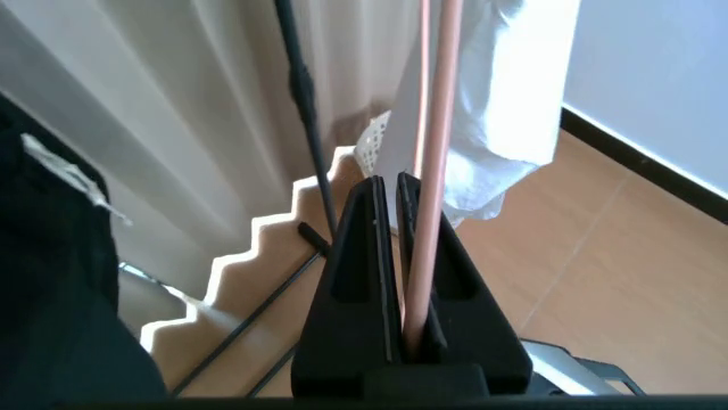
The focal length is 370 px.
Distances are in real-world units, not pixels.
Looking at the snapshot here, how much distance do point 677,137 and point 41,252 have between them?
5.376 feet

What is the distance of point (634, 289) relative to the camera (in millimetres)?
1195

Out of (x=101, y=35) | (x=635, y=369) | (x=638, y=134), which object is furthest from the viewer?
(x=638, y=134)

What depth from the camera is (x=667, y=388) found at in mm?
1059

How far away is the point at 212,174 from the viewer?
93.1cm

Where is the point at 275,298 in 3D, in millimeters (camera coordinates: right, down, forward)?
(-271, 300, 1206)

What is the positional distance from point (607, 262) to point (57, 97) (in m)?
1.490

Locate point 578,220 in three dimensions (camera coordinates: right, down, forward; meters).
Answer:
(0.776, 0.051, 1.320)

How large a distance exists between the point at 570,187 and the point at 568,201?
0.065 meters

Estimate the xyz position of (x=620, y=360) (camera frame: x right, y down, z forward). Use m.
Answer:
(0.773, 0.458, 1.100)

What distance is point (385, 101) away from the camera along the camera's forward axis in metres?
1.427

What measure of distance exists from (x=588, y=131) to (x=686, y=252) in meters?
0.531

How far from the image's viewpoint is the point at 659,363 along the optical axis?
3.579 feet

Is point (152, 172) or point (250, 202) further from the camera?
point (250, 202)

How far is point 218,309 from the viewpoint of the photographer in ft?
3.948

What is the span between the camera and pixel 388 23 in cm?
108.5

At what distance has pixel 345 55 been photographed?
1047mm

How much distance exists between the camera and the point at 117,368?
39.7 centimetres

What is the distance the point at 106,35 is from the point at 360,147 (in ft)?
2.220

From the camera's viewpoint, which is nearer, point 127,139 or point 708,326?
point 127,139

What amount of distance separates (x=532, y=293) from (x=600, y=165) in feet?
2.020

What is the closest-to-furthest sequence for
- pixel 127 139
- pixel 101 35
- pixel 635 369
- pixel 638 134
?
pixel 101 35, pixel 127 139, pixel 635 369, pixel 638 134

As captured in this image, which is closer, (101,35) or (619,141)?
(101,35)
